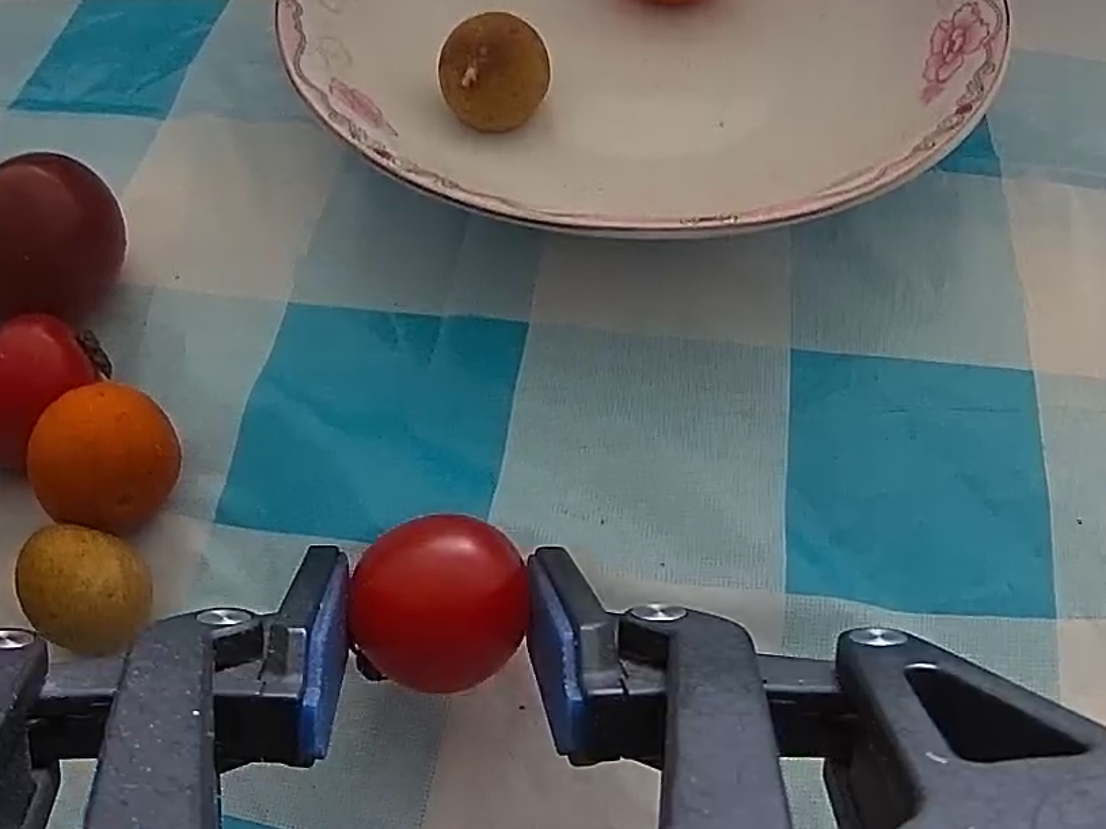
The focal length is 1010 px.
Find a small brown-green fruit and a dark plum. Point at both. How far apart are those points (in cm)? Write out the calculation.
Small brown-green fruit: at (493, 72), depth ≈ 23.1 cm
Dark plum: at (38, 235), depth ≈ 20.9 cm
Gap in the image plane ≈ 10.9 cm
Depth gap = 23.1 - 20.9 = 2.2 cm
Distance = √(gap in the image plane² + depth gap²) = √(10.9² + 2.2²) = 11.1 cm
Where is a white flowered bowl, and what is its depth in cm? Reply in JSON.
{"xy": [958, 133], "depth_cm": 18.8}
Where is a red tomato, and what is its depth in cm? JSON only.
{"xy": [439, 601], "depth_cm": 13.3}
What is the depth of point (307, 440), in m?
0.209
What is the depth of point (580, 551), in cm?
18.6
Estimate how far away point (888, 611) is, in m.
0.169
